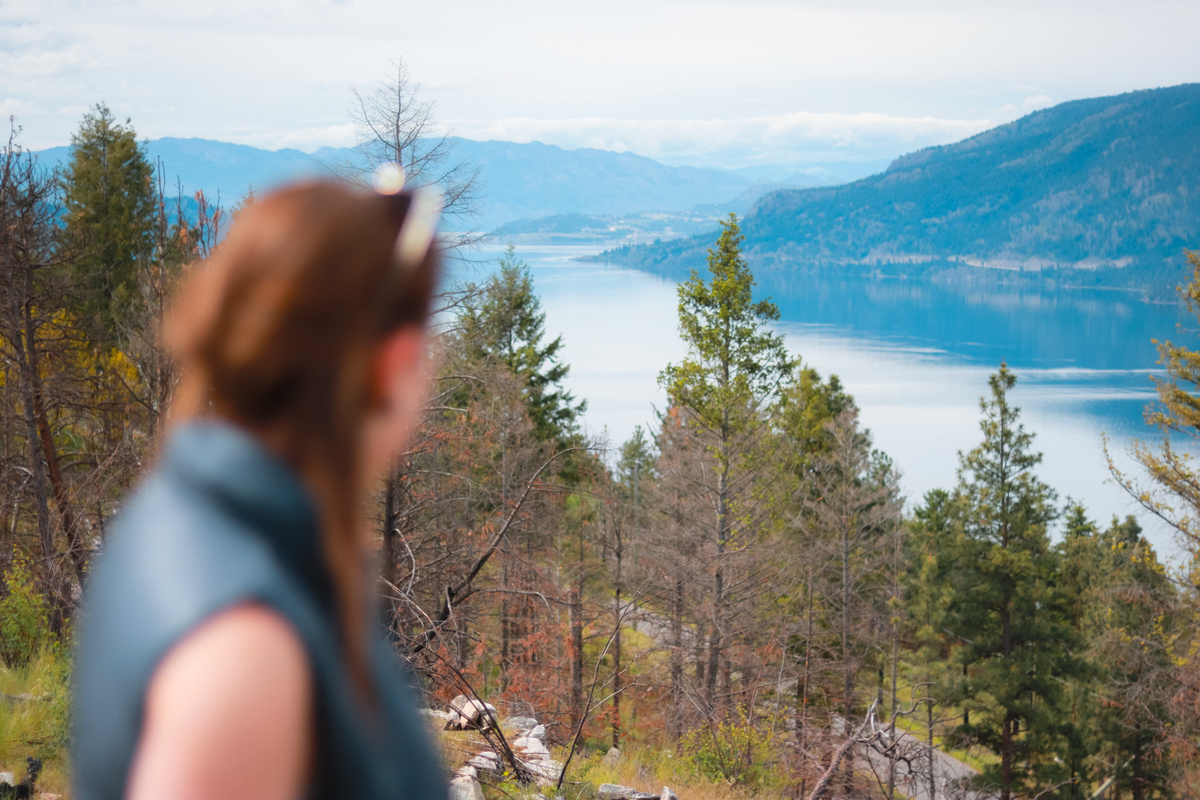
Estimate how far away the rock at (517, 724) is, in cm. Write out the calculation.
Endpoints: (501, 725), (538, 723)
Actual size ≈ 38.7 cm
Apparent size = √((538 − 501)² + (725 − 723)²) = 37 px
Focal length ≈ 880 px
Distance = focal length × actual size / apparent size = 880 × 38.7 / 37 = 920.4 cm
